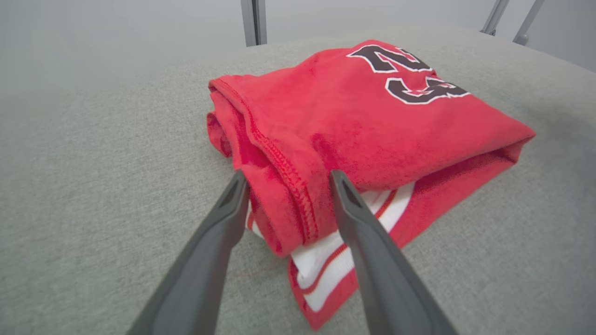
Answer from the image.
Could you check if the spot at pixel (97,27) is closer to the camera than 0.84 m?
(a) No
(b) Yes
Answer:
(b) Yes
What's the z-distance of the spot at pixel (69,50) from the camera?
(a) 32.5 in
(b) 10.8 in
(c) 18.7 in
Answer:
(c) 18.7 in
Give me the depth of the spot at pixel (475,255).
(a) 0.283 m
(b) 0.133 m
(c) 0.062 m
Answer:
(b) 0.133 m
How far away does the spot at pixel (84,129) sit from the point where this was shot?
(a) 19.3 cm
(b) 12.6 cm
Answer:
(a) 19.3 cm
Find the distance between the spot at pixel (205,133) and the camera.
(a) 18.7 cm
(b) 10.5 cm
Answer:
(a) 18.7 cm
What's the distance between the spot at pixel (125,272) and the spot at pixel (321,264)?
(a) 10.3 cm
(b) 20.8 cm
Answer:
(a) 10.3 cm
